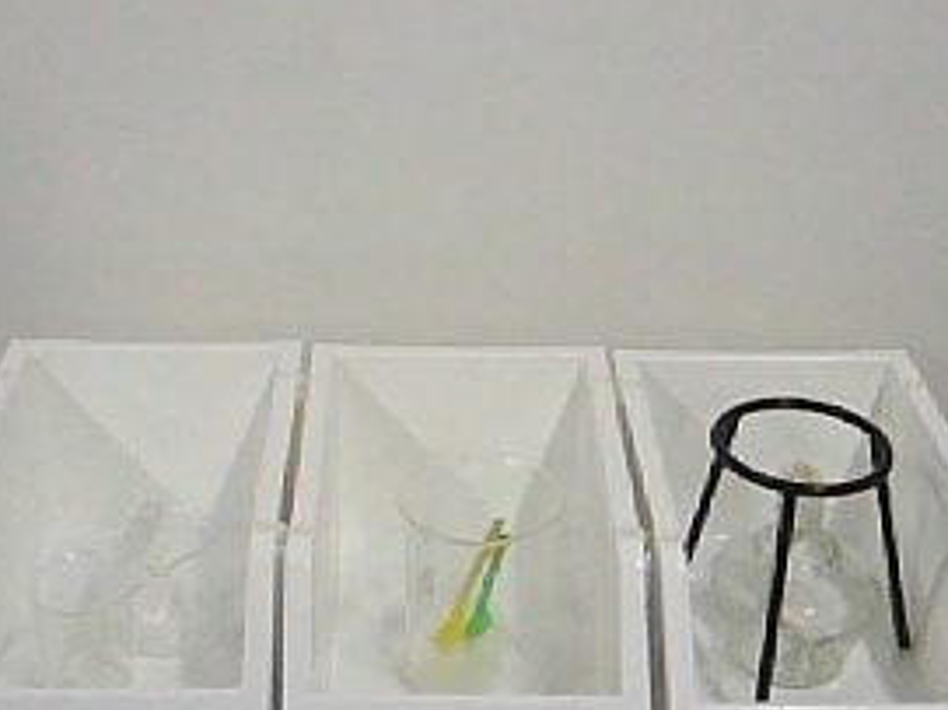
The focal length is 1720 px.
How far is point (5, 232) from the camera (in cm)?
93.9
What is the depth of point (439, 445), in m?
0.910
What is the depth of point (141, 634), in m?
0.848
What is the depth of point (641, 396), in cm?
87.5
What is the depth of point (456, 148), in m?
0.922
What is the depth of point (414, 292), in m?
0.956
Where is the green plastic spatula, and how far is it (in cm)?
(484, 613), 83.7 cm
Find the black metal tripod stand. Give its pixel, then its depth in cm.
(722, 463), 90.2 cm
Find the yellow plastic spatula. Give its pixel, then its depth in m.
(453, 627), 0.833 m
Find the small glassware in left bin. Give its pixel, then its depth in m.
(117, 613), 0.828 m
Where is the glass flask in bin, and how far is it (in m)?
(816, 641), 0.831 m
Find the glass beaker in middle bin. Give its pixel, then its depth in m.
(474, 610), 0.819 m
